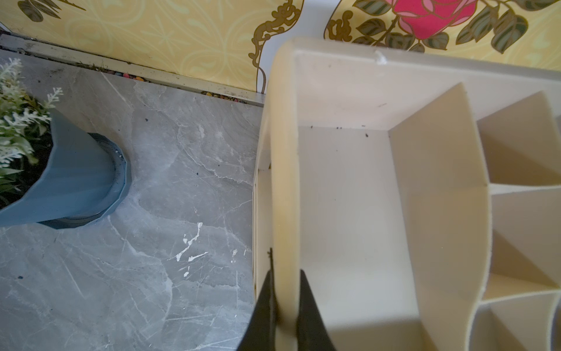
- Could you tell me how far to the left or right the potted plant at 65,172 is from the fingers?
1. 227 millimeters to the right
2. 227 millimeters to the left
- 2.
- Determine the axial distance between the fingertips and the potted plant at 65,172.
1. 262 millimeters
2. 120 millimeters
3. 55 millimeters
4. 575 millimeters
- 2.
